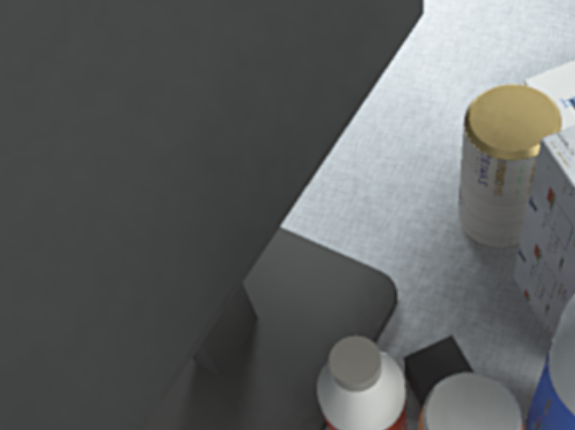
<question>From this vantage point, how far off is the surface at (173, 337) in m? Roughly is fine. Just the number.</question>
<answer>0.48</answer>
<question>distance camera the surface at (76, 422)
Measure in m. Roughly is fine. Just the number.</question>
<answer>0.42</answer>
<question>Any idea how far the surface at (197, 393) is from the surface at (426, 148) in m? Roughly is fine. Just the number.</question>
<answer>0.29</answer>
<question>How far does the surface at (248, 250) lie from the point of view of this shot in m? Roughly is fine. Just the number.</question>
<answer>0.53</answer>
<question>What's the camera depth reading for the surface at (498, 398) in m? Roughly is fine. Just the number.</question>
<answer>0.44</answer>
